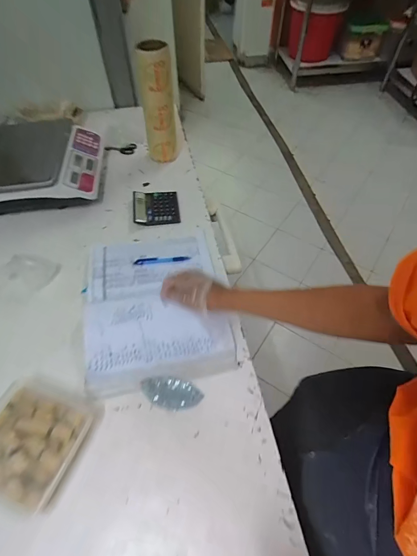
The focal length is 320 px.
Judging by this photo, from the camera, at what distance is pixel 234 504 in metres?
0.509

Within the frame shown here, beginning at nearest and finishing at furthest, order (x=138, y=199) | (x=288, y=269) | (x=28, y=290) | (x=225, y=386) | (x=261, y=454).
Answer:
1. (x=261, y=454)
2. (x=225, y=386)
3. (x=28, y=290)
4. (x=138, y=199)
5. (x=288, y=269)

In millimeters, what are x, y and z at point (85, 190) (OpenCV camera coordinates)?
(-329, -234, 855)

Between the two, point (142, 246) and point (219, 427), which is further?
point (142, 246)

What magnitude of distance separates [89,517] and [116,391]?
0.191 metres

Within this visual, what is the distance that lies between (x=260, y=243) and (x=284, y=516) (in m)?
1.555

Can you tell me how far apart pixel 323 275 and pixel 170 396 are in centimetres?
153.8

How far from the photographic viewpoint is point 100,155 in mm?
981

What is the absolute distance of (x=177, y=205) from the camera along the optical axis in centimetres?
89.5

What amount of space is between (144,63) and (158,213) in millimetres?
370

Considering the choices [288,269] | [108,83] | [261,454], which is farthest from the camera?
[288,269]

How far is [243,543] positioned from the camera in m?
0.481

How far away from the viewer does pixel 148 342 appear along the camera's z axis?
64.2 cm

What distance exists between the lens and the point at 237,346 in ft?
2.194

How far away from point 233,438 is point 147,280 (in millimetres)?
380

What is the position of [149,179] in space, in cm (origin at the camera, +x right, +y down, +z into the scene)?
(-18.3, -30.4, 98.2)

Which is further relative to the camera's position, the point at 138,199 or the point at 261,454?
the point at 138,199

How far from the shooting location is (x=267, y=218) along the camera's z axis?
2004 millimetres

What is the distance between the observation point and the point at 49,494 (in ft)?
1.642

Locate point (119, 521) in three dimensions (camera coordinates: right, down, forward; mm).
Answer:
(-137, 376, 492)

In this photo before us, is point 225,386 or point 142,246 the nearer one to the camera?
point 225,386

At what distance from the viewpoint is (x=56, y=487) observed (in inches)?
19.87

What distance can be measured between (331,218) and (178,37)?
5.529 feet
